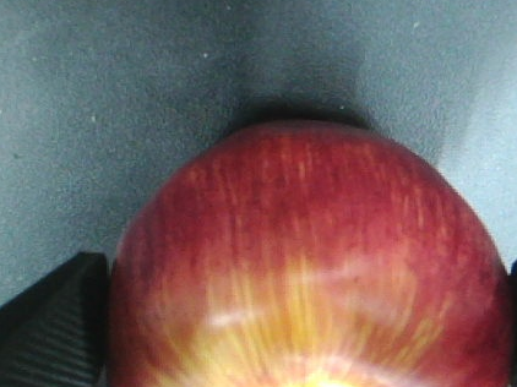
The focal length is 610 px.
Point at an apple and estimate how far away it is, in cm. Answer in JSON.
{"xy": [310, 303], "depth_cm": 9.2}
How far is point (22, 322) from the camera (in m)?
0.09
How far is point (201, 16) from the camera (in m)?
0.14
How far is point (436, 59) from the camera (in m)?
0.15
